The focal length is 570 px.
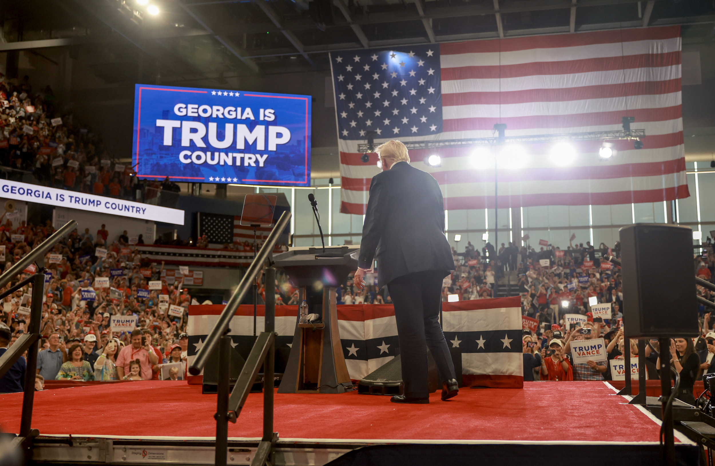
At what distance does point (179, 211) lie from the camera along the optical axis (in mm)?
17516

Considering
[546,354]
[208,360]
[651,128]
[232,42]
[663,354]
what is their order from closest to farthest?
[663,354]
[208,360]
[546,354]
[651,128]
[232,42]

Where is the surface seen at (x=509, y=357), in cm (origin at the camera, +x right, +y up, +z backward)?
(117, -96, -441)

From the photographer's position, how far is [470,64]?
12.6 m

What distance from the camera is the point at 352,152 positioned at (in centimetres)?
1313

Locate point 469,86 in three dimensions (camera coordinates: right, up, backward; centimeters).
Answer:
(244, 319, -1252)

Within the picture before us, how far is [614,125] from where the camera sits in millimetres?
11820

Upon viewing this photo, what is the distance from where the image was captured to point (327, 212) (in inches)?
909

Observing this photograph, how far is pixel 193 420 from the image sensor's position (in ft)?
8.95

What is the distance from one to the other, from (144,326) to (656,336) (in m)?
9.60

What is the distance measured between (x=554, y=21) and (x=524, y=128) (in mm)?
4572

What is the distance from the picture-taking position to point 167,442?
87.4 inches

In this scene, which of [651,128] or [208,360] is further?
[651,128]

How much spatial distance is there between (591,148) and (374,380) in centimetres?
976

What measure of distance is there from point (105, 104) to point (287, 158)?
978cm

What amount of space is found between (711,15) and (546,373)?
1159cm

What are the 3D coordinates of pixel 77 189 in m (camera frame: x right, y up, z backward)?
(-7.41, 1.15, -15.19)

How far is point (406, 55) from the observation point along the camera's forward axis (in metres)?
13.0

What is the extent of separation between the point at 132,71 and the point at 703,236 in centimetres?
2068

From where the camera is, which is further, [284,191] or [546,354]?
[284,191]

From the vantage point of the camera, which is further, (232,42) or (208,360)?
(232,42)

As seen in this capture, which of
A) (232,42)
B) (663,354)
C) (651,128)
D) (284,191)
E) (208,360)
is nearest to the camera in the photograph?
(663,354)

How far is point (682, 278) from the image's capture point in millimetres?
2105
